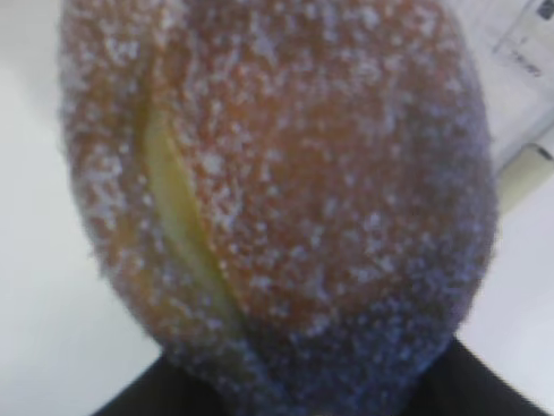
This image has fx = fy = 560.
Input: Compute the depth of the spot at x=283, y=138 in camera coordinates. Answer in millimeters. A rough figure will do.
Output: Somewhere near 68 mm.
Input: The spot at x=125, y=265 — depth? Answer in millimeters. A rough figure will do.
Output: Looks like 75 mm.
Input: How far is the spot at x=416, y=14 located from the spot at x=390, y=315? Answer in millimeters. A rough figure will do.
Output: I get 40 mm.
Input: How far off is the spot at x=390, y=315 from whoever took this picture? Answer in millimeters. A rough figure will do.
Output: The camera is 75 mm from the spot at x=390, y=315.
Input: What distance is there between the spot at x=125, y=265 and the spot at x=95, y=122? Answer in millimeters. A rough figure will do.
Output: roughly 19 mm
